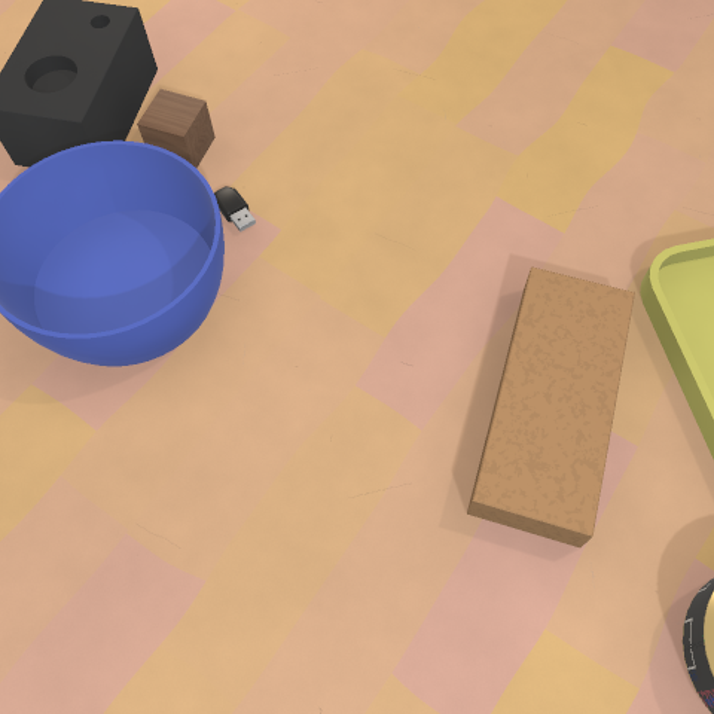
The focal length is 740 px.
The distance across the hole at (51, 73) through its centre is 3.3 centimeters.
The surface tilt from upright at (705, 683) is 0°.
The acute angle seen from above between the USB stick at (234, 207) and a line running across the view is 55°.
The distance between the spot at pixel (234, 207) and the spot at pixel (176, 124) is 6.6 centimeters.
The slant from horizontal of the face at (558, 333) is 0°.
